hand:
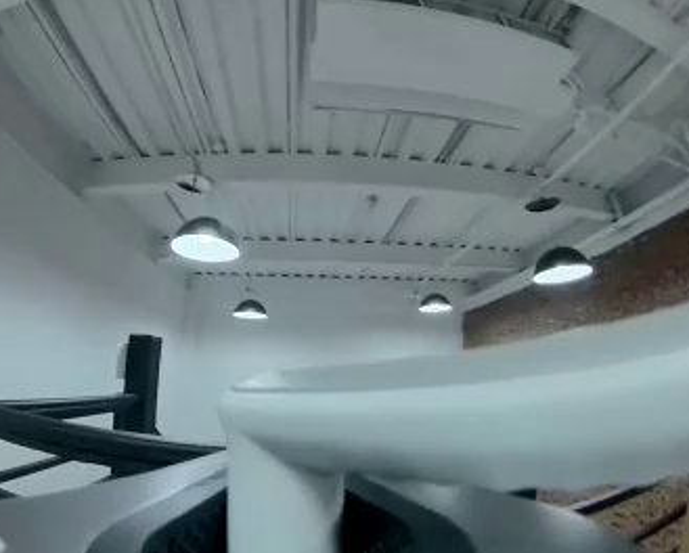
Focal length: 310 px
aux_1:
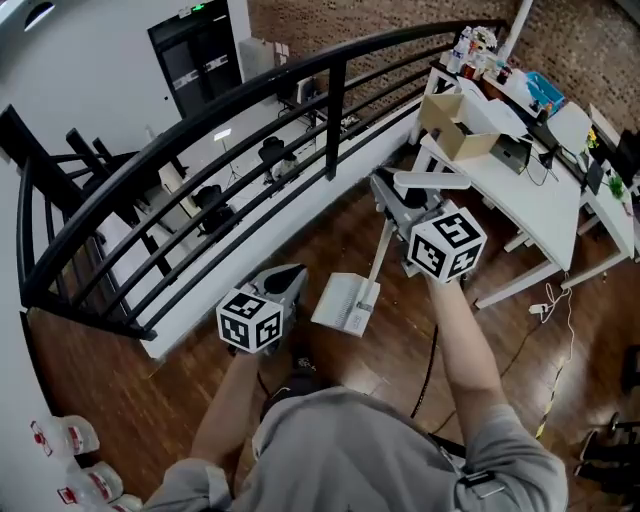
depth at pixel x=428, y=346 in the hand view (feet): 20.7
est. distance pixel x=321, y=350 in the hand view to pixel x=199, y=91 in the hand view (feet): 15.9
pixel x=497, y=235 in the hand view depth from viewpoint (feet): 14.9
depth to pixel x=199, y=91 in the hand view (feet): 6.5
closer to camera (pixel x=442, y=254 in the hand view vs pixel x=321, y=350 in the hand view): pixel x=442, y=254 in the hand view
